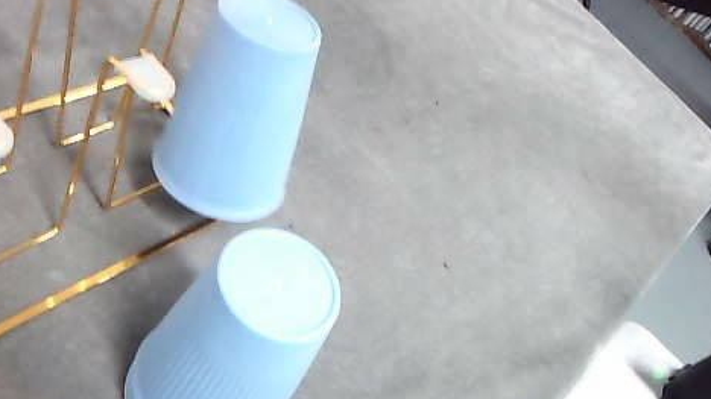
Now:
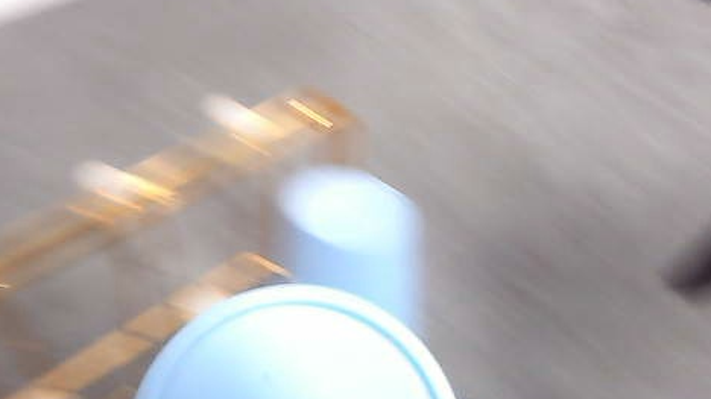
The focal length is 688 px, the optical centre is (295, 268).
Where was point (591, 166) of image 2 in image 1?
[432, 71]
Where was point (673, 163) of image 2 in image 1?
[493, 85]
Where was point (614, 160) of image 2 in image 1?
[450, 70]
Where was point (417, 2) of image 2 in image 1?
out of view
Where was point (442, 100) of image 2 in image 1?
out of view
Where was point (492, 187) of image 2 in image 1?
[353, 67]
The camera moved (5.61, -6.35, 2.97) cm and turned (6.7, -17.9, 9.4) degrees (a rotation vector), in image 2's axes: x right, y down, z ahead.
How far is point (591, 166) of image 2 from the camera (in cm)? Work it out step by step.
Same point in image 1: (432, 71)
Lens distortion: small
With the camera's turn undone = (432, 71) rotated by (-6.7, 17.9, -9.4) degrees = (637, 99)
Parallax in y = 99 − 166 = -67 px
Pixels from centre = 99 − 268 = -169 px
Depth = (focal length × move down − pixels from centre × move ahead) / parallax = (688 × (-6.35) − (-169) × 2.97) / (-67) = (-4368.8 − (-501.93)) / (-67) = -3866.87 / (-67) = 57.7 cm
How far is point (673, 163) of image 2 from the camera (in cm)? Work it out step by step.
Same point in image 1: (493, 85)
Lens distortion: small
With the camera's turn undone = (493, 85) rotated by (-6.7, 17.9, -9.4) degrees = (715, 97)
Parallax in y = 97 − 163 = -66 px
Pixels from centre = 97 − 268 = -171 px
Depth = (focal length × move down − pixels from centre × move ahead) / parallax = (688 × (-6.35) − (-171) × 2.97) / (-66) = (-4368.8 − (-507.87)) / (-66) = -3860.93 / (-66) = 58.5 cm
